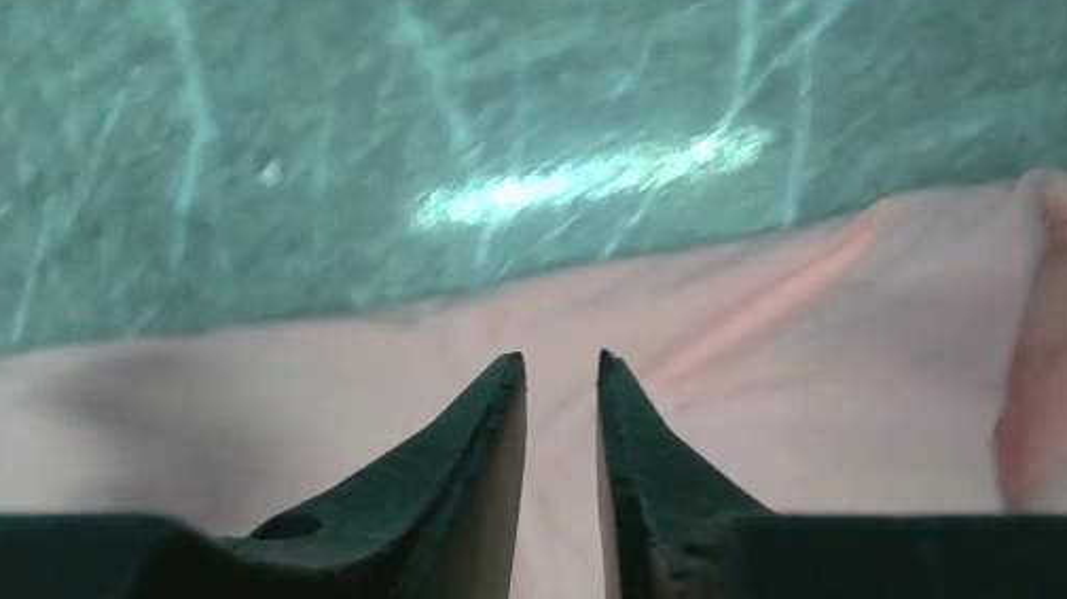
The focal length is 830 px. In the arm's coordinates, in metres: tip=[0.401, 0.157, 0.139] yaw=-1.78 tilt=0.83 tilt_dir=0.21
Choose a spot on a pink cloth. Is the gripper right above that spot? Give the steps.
Pink cloth: at (979, 350)
Going straight down, the gripper lands at: (739, 284)
Gap right in the picture ≈ 0.069 m
Gap up in the picture ≈ -0.017 m
Picture right, in the arm's axes = (cos(yaw), sin(yaw)) = (cos(-1.78), sin(-1.78)) = (-0.208, -0.978)
Picture up, in the arm's axes = (-sin(yaw), cos(yaw)) = (0.978, -0.208)
Move = gap right · picture right + gap up · picture up = 0.069 · (-0.208, -0.978) + (-0.017) · (0.978, -0.208) = (-0.031, -0.064) m
Target = tip + move = (0.401, 0.157) + (-0.031, -0.064) = (0.370, 0.093) m
Length of the move = √((-0.031)² + (-0.064)²) = 0.071 m
Lined up (within 0.02 m)? 0.071 ≥ 0.02, so no
